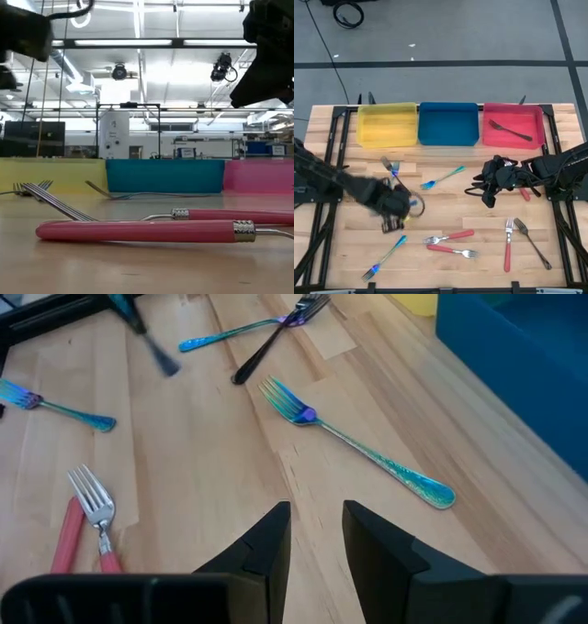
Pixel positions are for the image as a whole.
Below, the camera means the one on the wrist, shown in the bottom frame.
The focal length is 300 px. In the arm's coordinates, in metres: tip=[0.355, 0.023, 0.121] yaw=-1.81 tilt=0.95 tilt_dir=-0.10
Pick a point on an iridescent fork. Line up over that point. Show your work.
Iridescent fork: pixel (357, 447)
Going straight down, the gripper lands at: (341, 582)
Error right in the picture ≈ 0.025 m
Error up in the picture ≈ 0.112 m
Picture right, in the arm's axes = (cos(yaw), sin(yaw)) = (cos(-1.81), sin(-1.81)) = (-0.237, -0.972)
Picture up, in the arm's axes = (-sin(yaw), cos(yaw)) = (0.972, -0.237)
Move = error right × picture right + error up × picture up = 0.025 × (-0.237, -0.972) + 0.112 × (0.972, -0.237) = (0.103, -0.051) m
Target = tip + move = (0.355, 0.023) + (0.103, -0.051) = (0.458, -0.028) m
Distance to move = √(0.103² + (-0.051)²) = 0.115 m
Lined up before the move (within 0.02 m)? 0.115 ≥ 0.02, so no
